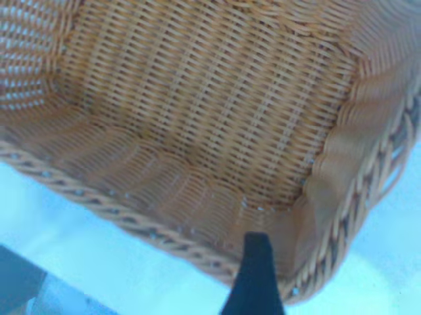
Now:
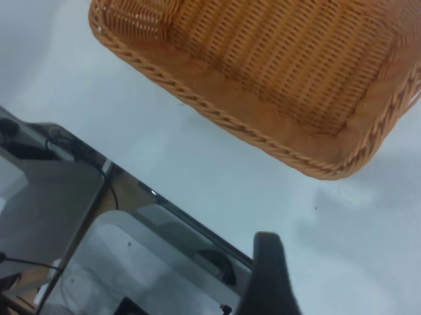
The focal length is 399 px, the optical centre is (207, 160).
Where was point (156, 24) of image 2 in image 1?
[36, 75]
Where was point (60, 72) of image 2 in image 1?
out of view
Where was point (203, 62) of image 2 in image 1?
[107, 118]
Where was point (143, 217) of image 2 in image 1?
hidden
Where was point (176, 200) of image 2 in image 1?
[100, 298]
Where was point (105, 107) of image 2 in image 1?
out of view
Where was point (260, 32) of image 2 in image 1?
[176, 72]
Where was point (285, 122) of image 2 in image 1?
[222, 194]
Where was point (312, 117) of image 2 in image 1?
[257, 181]
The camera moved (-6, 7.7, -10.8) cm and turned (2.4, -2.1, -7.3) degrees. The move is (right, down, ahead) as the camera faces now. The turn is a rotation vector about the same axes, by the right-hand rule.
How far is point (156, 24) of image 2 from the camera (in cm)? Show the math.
Same point in image 1: (36, 75)
Lens distortion: small
Corrected for the turn = (36, 75) rotated by (-2.4, 2.1, 7.3) degrees = (65, 74)
Shift in x = 65 - 156 = -91 px
Pixels from centre = 65 - 207 = -142 px
Depth = (focal length * move right - pixels from centre * move ahead) / shift = (399 * (-6) - (-142) * (-10.8)) / (-91) = (-2394 - 1533.6) / (-91) = -3927.6 / (-91) = 43.2 cm
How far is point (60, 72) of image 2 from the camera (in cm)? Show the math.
Same point in image 1: out of view, so can't triangulate
Estimated depth: about 50.3 cm
